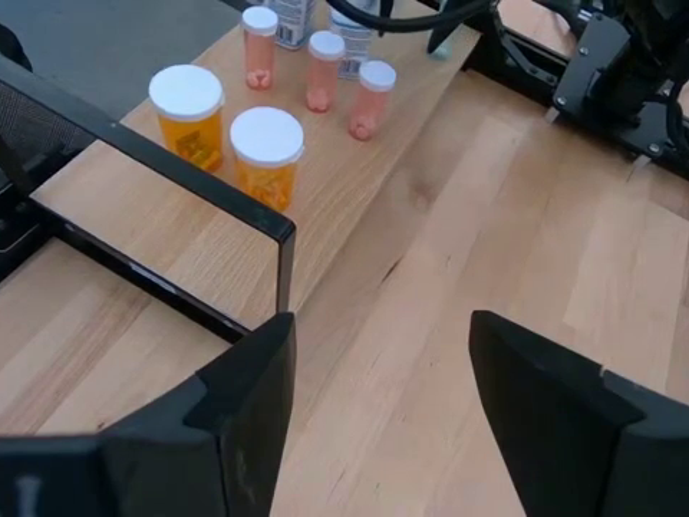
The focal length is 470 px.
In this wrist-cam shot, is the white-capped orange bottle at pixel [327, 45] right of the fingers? no
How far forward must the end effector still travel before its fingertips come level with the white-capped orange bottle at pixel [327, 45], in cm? 28.4
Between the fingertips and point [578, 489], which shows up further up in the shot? the fingertips
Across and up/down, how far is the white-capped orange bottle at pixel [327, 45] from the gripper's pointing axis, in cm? left by 2.7, up by 8.1
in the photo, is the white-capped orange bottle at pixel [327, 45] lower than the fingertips no
